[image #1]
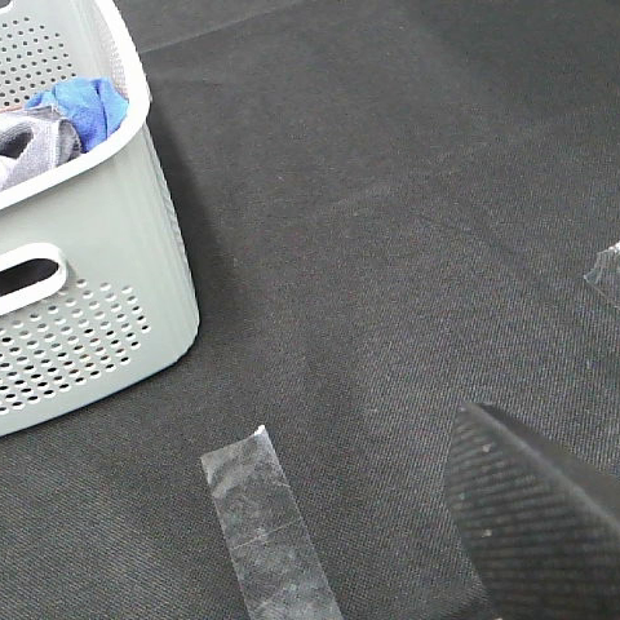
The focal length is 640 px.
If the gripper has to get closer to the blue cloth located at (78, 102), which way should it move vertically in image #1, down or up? Up.
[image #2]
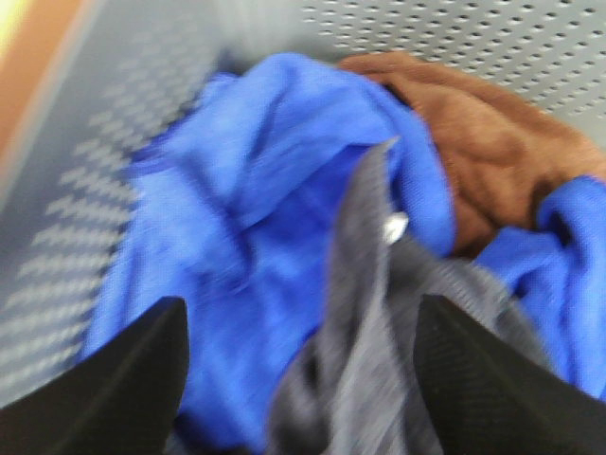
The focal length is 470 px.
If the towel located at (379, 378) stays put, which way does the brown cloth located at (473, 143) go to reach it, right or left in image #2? Left.
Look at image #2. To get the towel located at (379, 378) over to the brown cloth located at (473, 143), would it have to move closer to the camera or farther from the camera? Farther.
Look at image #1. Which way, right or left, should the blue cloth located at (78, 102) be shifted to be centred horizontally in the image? Right.
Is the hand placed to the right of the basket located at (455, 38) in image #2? No.
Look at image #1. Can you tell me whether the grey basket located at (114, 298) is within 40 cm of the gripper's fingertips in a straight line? Yes.
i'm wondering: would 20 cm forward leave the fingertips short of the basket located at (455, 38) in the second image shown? No.
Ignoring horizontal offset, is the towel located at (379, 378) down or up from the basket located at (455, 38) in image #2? Down.
